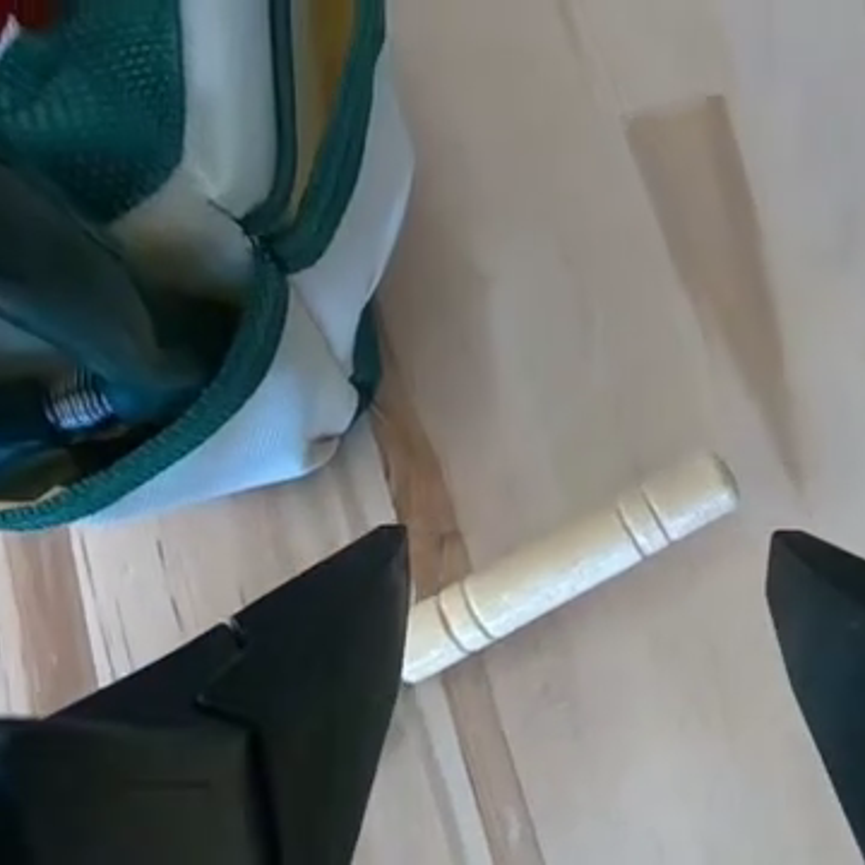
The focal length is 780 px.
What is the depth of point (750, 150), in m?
0.23
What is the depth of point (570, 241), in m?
0.23
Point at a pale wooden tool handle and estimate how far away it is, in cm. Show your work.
Pixel: (510, 592)
Opposite edges: (547, 540), (577, 595)
Size in pixels = √((577 − 547)² + (595 − 540)²) = 63 px
Actual size ≈ 1.5 cm
Distance = focal length × actual size ÷ size in pixels = 780 × 1.5 ÷ 63 = 18.6 cm
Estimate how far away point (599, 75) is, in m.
0.24
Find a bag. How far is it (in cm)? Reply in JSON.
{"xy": [181, 287], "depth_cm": 11.1}
